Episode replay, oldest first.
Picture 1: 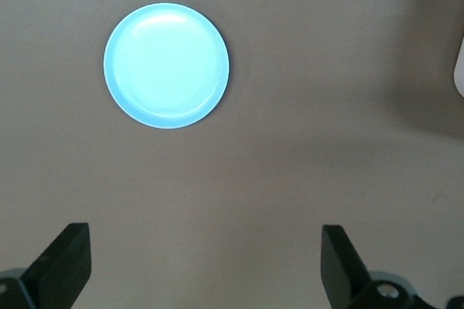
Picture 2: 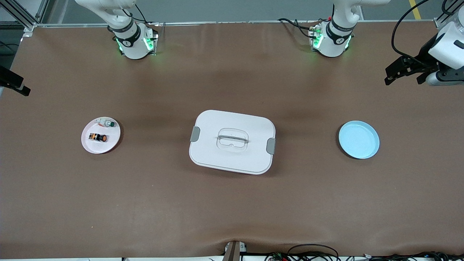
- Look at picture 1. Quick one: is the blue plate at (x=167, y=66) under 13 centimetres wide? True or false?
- false
